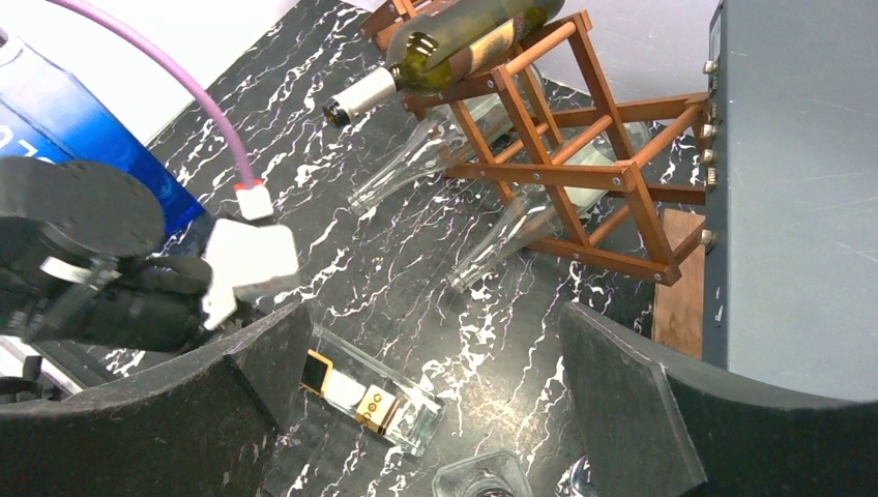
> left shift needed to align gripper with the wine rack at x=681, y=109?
no
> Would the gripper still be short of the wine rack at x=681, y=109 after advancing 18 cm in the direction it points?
yes
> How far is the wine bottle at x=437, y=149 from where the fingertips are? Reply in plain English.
Straight-line range from the fingertips to the wine bottle at x=437, y=149: 0.435 m.
